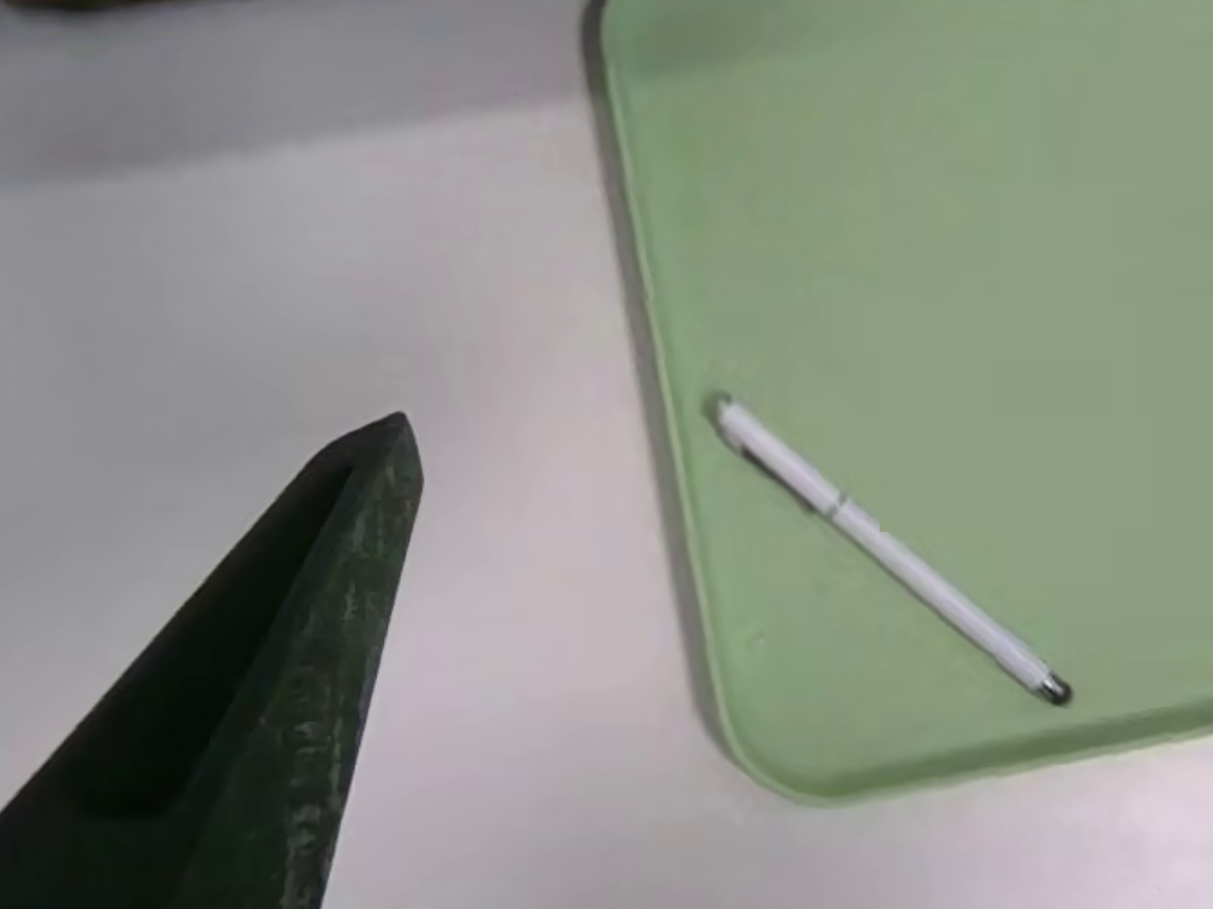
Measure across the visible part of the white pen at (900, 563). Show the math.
Real size: about 14.1 cm
Opposite edges: (714, 408), (1066, 702)
Size in the image = sqrt((1066 - 714)^2 + (702 - 408)^2) = 459 px
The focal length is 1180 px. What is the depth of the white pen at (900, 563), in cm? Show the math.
Depth = focal length * real size / size in the image = 1180 * 14.1 / 459 = 36.2 cm
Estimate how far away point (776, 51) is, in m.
0.367
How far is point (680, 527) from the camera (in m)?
0.361
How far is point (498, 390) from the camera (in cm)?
36.0
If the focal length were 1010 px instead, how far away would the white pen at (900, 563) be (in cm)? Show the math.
Depth = focal length * real size / size in the image = 1010 * 14.1 / 459 = 31.0 cm
